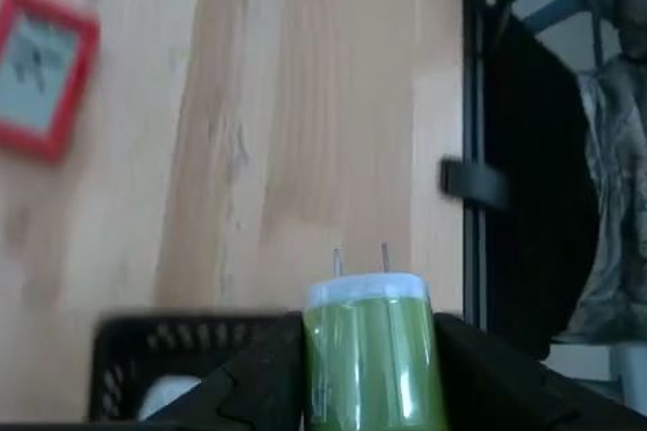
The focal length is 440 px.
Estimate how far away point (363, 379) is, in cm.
8.2
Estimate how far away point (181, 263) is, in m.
0.20
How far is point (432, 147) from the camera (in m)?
0.29
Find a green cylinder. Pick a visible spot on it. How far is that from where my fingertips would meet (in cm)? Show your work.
Where the fingertips would meet: at (366, 328), depth ≈ 11.0 cm
Green cylinder: at (374, 422), depth ≈ 7.9 cm
Forward = object depth − fingertip depth = 7.9 − 11.0 = -3.1 cm
Right of the fingertips ≈ -0.1 cm
Down from the fingertips ≈ 1.1 cm
Straight-line distance = √(forward² + right² + down²) = √((-3.1)² + (-0.1)² + 1.1²) = 3.3 cm
